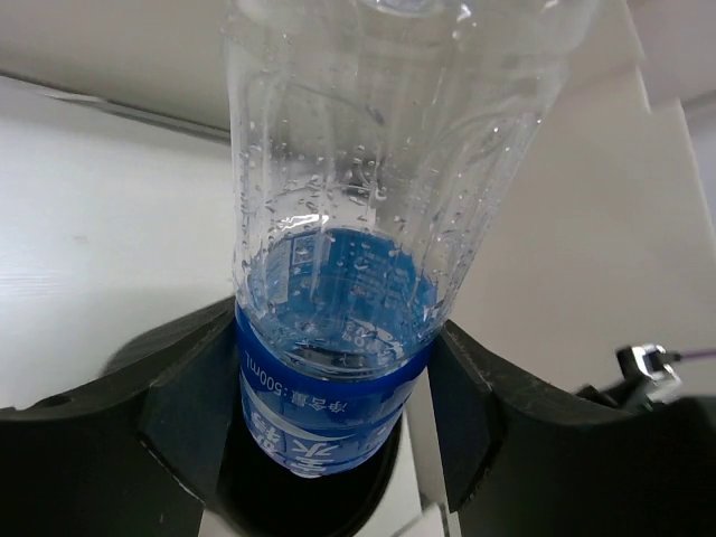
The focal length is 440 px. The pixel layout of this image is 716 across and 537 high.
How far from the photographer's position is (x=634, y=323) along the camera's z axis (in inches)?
27.78

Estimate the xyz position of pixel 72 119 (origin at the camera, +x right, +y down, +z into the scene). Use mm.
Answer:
(-335, -186, 525)

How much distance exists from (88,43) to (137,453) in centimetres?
52.7

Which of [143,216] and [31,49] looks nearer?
[31,49]

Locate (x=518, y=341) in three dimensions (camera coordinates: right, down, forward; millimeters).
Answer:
(320, 131, 829)

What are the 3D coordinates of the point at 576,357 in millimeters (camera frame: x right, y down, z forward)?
(397, 148, 763)

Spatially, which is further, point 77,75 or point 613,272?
point 613,272

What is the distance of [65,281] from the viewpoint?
1.595 ft

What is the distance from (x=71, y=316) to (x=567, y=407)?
1.766ft

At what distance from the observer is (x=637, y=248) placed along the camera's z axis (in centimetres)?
70.0

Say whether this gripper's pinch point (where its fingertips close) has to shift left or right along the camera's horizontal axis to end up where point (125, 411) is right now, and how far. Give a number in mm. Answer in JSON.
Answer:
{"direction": "left", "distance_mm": 31}

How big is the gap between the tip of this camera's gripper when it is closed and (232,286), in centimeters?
53.2

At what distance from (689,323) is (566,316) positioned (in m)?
0.17

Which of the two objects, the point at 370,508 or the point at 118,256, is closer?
the point at 370,508

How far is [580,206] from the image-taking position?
75.3 cm

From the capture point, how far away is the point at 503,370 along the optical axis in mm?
93

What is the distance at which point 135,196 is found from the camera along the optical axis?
56.8 cm

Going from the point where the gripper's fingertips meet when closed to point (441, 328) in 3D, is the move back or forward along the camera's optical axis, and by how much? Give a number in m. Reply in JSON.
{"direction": "back", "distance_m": 0.021}

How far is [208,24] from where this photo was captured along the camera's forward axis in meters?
0.46

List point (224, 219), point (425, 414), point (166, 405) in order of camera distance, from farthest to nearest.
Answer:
1. point (425, 414)
2. point (224, 219)
3. point (166, 405)

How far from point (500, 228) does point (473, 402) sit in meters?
0.81

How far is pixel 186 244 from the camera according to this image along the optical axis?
610mm

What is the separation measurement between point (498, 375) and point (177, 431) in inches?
2.66

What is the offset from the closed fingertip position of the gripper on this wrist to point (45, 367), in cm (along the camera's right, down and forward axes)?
(-31.4, 8.3, 30.6)

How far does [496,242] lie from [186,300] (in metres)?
0.57

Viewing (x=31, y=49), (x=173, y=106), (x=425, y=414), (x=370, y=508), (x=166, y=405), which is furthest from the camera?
(x=425, y=414)

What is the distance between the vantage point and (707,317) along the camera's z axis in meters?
0.64
